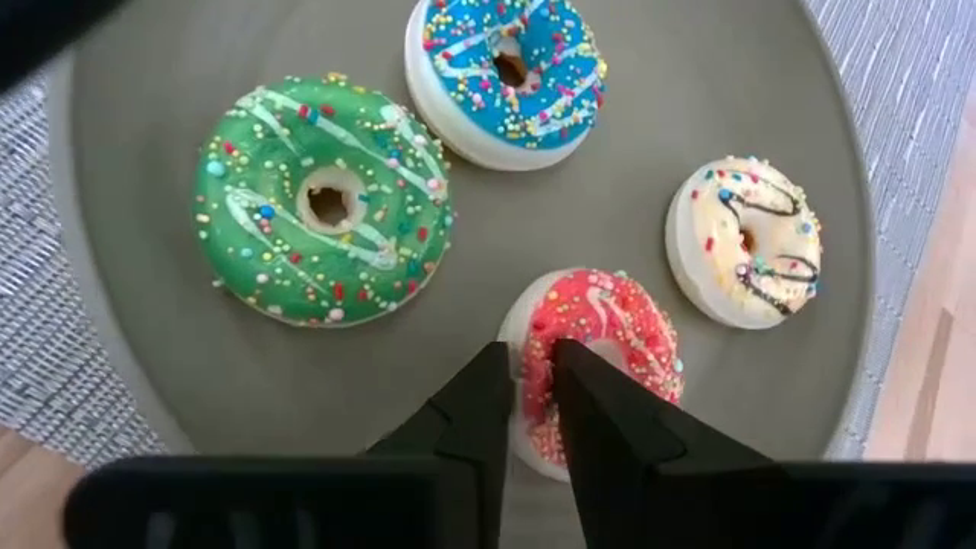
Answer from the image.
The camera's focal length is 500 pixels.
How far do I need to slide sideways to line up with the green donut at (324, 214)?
That's 0.043 m to the left.
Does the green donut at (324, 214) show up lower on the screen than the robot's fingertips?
No.
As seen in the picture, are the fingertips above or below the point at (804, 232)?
The fingertips appear below the point at (804, 232) in the picture.
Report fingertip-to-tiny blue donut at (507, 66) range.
Approximately 0.073 m.
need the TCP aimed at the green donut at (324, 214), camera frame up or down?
Move the hand up.
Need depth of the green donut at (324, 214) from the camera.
Approximately 0.098 m.
